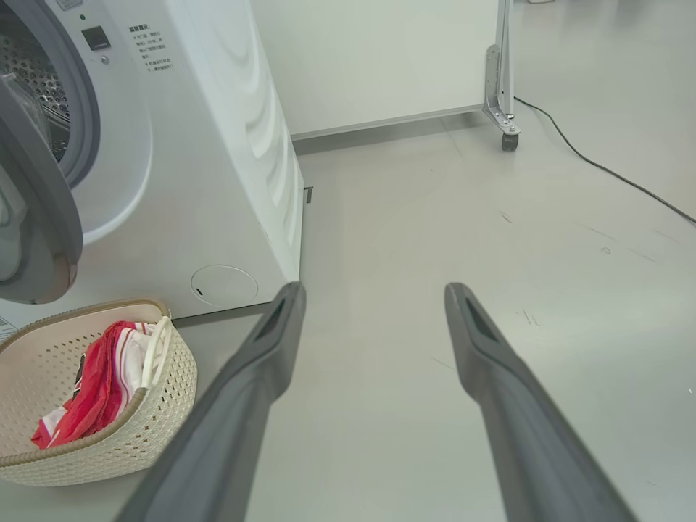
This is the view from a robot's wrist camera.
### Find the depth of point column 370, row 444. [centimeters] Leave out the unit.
47.5

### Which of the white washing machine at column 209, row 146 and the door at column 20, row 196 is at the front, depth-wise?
door

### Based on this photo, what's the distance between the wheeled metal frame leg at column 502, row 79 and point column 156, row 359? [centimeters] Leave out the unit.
113.5

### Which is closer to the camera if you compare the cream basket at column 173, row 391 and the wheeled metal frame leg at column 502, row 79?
cream basket

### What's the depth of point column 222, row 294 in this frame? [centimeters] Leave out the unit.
65.1

